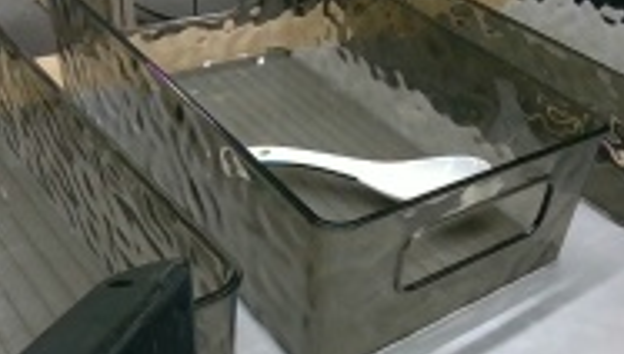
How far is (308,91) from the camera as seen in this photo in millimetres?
470

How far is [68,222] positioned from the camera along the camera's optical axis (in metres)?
0.342

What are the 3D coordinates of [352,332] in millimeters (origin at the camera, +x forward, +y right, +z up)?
(270, 16, -59)

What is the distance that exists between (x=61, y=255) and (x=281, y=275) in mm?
111

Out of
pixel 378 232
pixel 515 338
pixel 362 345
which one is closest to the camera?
pixel 378 232

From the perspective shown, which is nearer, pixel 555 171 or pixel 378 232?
pixel 378 232

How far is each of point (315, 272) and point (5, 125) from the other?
0.210m

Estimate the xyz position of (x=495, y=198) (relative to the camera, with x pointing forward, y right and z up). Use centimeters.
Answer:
(27.6, 7.2, -0.8)

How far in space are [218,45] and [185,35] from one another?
0.024m

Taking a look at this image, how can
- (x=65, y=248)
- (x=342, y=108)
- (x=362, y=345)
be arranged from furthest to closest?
(x=342, y=108) > (x=65, y=248) > (x=362, y=345)

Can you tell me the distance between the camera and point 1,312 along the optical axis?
297 millimetres

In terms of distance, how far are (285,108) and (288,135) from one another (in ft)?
0.098

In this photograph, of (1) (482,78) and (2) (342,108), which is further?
(2) (342,108)

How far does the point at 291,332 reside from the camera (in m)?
0.275

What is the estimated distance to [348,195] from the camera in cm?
37.7

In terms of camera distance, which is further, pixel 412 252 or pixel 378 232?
pixel 412 252

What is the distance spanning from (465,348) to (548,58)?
0.173 meters

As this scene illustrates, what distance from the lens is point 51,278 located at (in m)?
0.313

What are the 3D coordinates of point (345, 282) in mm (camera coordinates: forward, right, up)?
(250, 12, -37)

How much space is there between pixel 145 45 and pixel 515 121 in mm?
231

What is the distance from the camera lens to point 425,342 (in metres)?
0.295

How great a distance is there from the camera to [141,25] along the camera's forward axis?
1.484 feet

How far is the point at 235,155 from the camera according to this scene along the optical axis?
27.1 cm
